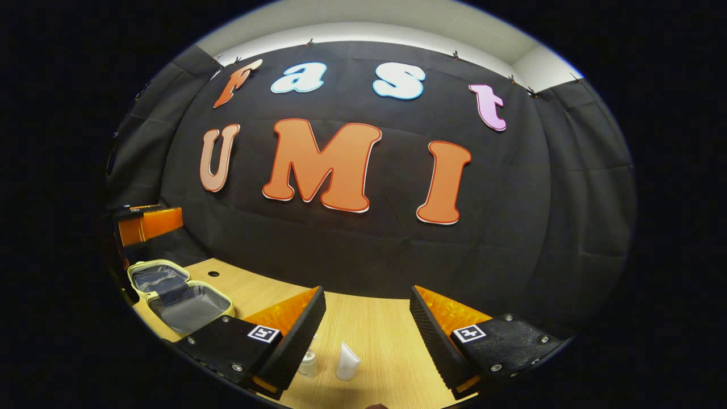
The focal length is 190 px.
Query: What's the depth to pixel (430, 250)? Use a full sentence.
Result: Along the camera's viewing axis, pixel (430, 250) is 59.3 cm out.
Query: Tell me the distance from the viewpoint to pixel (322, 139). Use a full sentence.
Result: Seen from the camera, pixel (322, 139) lies at a depth of 53.7 cm.
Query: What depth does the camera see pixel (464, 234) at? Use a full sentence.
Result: Pixel (464, 234) sits 58.1 cm from the camera.
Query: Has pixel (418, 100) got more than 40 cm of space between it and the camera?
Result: yes
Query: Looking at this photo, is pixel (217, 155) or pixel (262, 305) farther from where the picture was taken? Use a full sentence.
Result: Of pixel (217, 155) and pixel (262, 305), the one farther from the camera is pixel (217, 155).
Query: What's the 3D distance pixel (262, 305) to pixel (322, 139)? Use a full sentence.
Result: distance from pixel (262, 305) to pixel (322, 139) is roughly 65.5 cm
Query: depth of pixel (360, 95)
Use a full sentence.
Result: From where the picture was taken, pixel (360, 95) is about 51.7 cm away.
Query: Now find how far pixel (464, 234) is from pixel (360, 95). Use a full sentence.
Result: A straight line from pixel (360, 95) to pixel (464, 234) would be 67.0 cm long.
